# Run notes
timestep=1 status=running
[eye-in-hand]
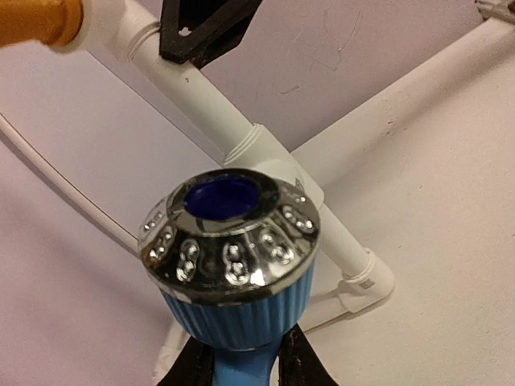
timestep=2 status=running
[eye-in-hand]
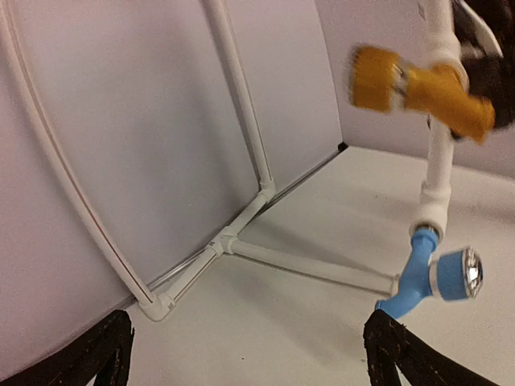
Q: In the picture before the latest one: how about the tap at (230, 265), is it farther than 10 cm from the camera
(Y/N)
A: N
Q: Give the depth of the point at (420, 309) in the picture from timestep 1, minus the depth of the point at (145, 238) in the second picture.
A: -32.7 cm
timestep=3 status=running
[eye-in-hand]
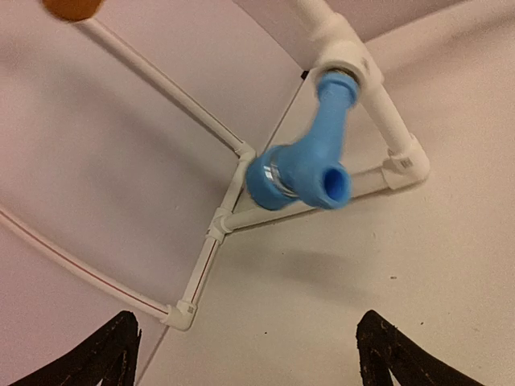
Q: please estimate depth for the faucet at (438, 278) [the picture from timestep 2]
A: 15.9 cm
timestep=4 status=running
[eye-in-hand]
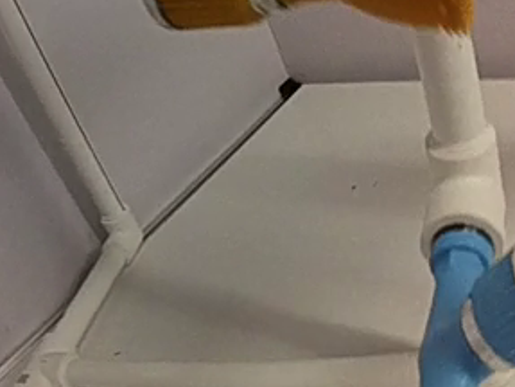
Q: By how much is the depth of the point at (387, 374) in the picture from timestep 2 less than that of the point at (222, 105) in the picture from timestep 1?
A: 7.2 cm
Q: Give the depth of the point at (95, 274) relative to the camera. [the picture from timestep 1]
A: 43.3 cm
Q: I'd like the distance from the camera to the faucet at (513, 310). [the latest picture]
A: 17.3 cm
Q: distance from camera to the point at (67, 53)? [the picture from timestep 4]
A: 60.5 cm
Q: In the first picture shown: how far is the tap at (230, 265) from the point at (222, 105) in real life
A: 11.2 cm
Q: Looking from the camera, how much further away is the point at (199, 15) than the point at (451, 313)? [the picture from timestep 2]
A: 18.3 cm
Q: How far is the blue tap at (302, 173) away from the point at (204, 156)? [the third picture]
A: 47.2 cm
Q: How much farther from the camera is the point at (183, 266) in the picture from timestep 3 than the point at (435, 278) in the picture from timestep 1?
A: 35.0 cm
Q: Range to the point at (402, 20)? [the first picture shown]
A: 39.5 cm
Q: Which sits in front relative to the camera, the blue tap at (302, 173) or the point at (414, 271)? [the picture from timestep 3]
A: the blue tap at (302, 173)
